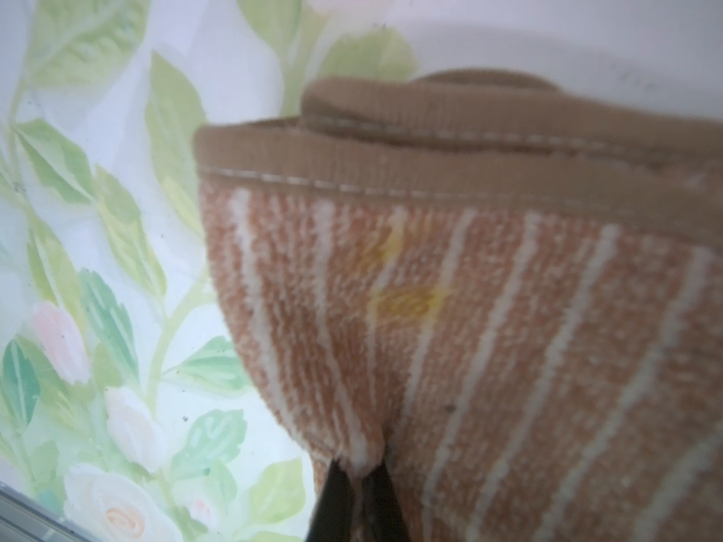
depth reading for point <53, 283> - 13 centimetres
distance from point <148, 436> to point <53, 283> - 8 centimetres
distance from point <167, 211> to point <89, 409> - 12 centimetres
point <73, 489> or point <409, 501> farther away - point <73, 489>
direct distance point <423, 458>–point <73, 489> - 22 centimetres
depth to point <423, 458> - 8 centimetres
